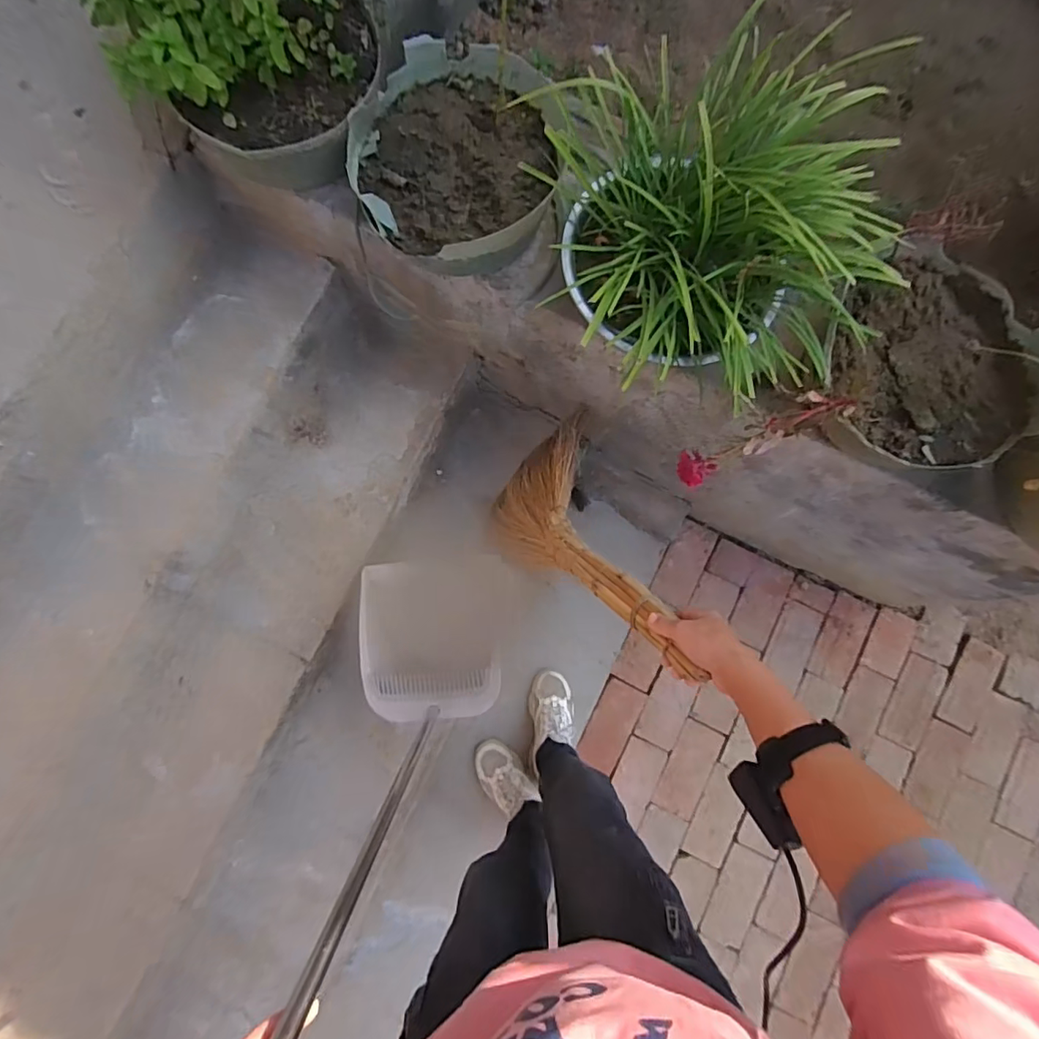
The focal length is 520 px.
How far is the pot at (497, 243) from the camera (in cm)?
85.2
